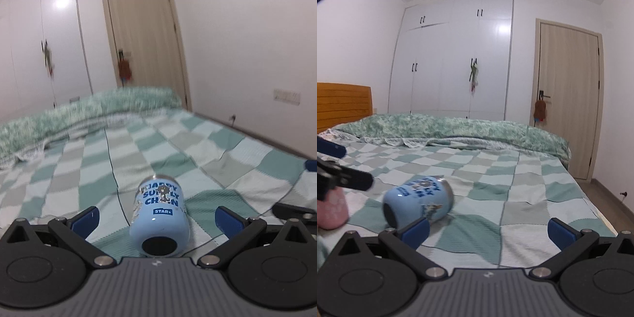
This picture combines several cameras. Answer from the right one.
### The spot at <417, 234> — depth? In cm, please.
Approx. 10.9cm

### Can you tell if the spot at <500, 125> is more than 61cm away from the camera? (yes/no)
Yes

### Depth to the rolled green quilt seen at <452, 132>, please. In cm, please.
Approx. 106.7cm

### Depth of the spot at <378, 134> from the viewer? In cm, please.
Approx. 119.3cm

### dist the spot at <485, 223> to the rolled green quilt seen at <452, 132>? In cm, please.
Approx. 83.2cm

### Depth of the spot at <464, 42> from the viewer? In cm, please.
Approx. 204.7cm

### how far is the spot at <500, 125> from the spot at <547, 106> in real life
In cm, please.
Approx. 125.3cm

